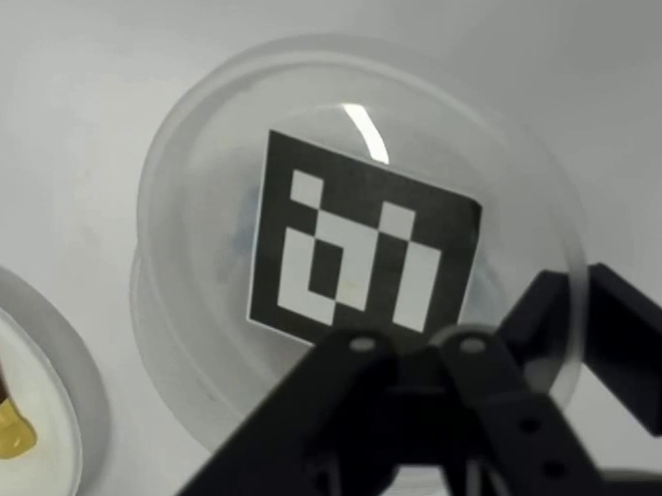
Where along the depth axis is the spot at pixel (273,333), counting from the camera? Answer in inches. 8.0 in.
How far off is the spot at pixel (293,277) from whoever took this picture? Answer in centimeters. 19.3 cm.
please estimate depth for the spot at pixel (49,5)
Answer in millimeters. 286 mm.
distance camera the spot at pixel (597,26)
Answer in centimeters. 22.3 cm.
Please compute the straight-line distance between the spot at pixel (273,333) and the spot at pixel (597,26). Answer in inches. 5.5 in.
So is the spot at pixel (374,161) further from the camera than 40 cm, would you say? No.
